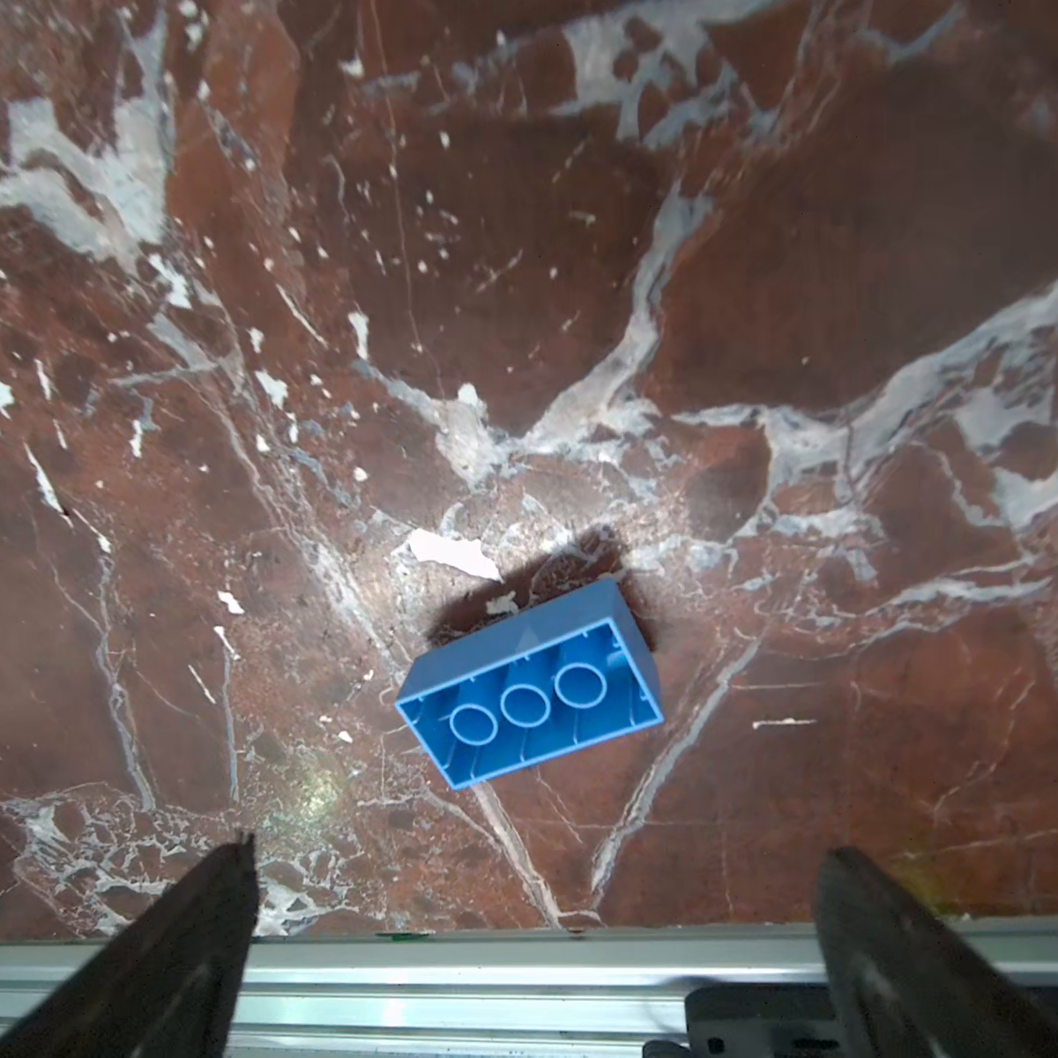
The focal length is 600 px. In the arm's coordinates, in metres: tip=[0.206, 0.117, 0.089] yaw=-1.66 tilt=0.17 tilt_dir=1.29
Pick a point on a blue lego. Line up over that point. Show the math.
Blue lego: pixel (546, 685)
Where the gripper would land: (560, 639)
Offset right in the picture ≈ -0.004 m
Offset up in the picture ≈ -0.013 m
Picture right, in the arm's axes = (cos(yaw), sin(yaw)) = (cos(-1.66), sin(-1.66)) = (-0.089, -0.996)
Picture up, in the arm's axes = (-sin(yaw), cos(yaw)) = (0.996, -0.089)
Move = offset right * picture right + offset up * picture up = -0.004 * (-0.089, -0.996) + (-0.013) * (0.996, -0.089) = (-0.013, 0.005) m
New position = tip + move = (0.206, 0.117) + (-0.013, 0.005) = (0.193, 0.122) m
Distance to move = sqrt((-0.013)^2 + 0.005^2) = 0.014 m
Lined up before the move (within 0.02 m)? 0.014 < 0.02, so yes
